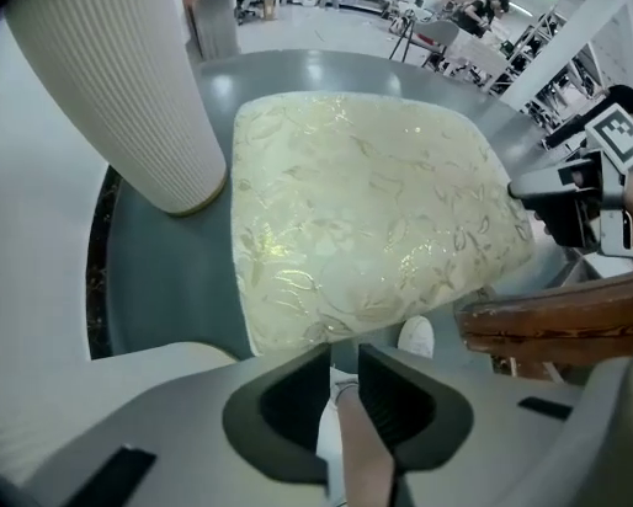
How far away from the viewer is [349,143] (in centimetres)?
13.8

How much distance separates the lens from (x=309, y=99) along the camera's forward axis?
0.153 meters

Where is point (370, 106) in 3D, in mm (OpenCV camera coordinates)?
(48, -146, 155)

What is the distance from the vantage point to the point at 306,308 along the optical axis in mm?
107

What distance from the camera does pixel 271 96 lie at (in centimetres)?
15.7

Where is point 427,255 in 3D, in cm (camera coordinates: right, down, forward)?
(7.7, 0.1, 11.7)

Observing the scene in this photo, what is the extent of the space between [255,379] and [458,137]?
27.4 centimetres

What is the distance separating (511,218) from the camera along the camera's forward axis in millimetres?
134

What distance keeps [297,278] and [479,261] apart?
143 mm

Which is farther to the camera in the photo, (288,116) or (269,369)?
(288,116)

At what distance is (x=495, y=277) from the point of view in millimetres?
122

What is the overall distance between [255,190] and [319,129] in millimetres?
74

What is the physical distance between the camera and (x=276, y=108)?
0.147 metres

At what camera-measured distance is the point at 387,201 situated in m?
0.125

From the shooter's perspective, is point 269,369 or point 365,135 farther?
point 365,135

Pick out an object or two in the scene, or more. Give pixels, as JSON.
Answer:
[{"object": "fluted pedestal", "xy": [117, 78]}]

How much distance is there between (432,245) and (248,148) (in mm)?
159
